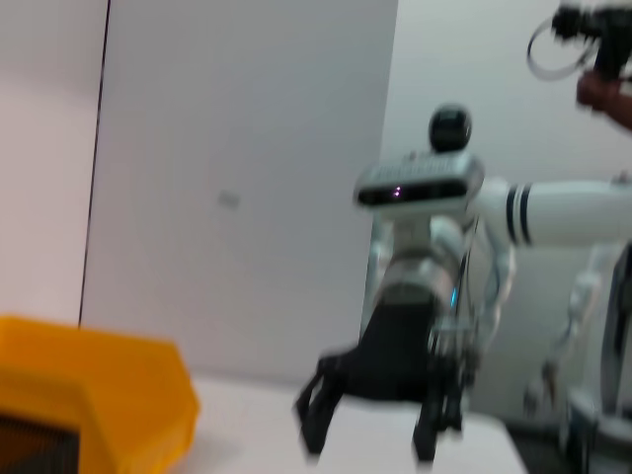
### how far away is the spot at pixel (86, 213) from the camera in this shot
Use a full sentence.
The scene depth at the spot at pixel (86, 213) is 85.7 cm.

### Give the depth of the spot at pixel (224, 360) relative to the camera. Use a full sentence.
The spot at pixel (224, 360) sits 84.6 cm from the camera.

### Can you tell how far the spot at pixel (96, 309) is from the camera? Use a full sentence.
The spot at pixel (96, 309) is at a depth of 86.9 cm.

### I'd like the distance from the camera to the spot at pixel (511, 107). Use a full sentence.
The spot at pixel (511, 107) lies at roughly 254.6 cm from the camera.

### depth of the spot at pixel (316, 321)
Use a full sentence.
The spot at pixel (316, 321) appears at a camera distance of 83.0 cm.

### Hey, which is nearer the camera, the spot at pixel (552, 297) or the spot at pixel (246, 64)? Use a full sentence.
For the spot at pixel (552, 297) versus the spot at pixel (246, 64), closer to the camera is the spot at pixel (246, 64).

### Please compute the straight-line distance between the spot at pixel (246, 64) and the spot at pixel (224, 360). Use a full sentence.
The real-world distance between the spot at pixel (246, 64) and the spot at pixel (224, 360) is approximately 41.3 cm.

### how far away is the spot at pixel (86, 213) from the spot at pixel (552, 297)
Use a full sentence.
The real-world distance between the spot at pixel (552, 297) and the spot at pixel (86, 213) is approximately 225.4 cm.

